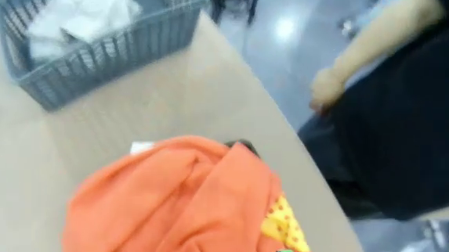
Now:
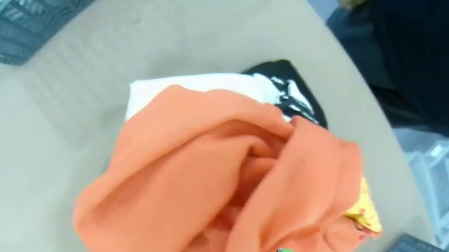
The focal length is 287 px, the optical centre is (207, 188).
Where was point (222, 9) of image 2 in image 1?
[208, 102]
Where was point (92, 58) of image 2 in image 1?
[107, 121]
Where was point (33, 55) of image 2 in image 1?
[62, 107]
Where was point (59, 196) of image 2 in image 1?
[56, 222]
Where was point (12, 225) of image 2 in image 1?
[8, 238]
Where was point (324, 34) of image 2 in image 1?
[284, 128]
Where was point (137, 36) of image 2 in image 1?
[143, 112]
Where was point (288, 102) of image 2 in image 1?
hidden
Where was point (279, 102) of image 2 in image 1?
hidden
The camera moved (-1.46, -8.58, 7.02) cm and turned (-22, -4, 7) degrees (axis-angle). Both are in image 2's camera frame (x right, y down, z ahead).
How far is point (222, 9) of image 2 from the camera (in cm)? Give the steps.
In image 1: (208, 102)
Lens distortion: too large to triangulate
Depth by eye ≈ 29.4 cm
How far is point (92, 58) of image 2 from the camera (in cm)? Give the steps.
In image 1: (107, 121)
Lens distortion: too large to triangulate
Depth by eye ≈ 29.4 cm
